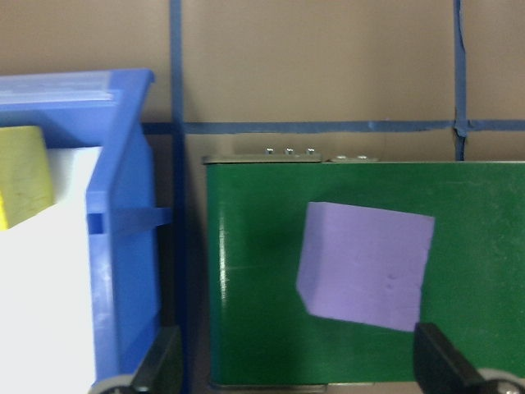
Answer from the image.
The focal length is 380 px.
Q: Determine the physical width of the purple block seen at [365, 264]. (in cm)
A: I'd estimate 8.2 centimetres.
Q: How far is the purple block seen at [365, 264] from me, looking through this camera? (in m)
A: Somewhere near 0.250 metres.
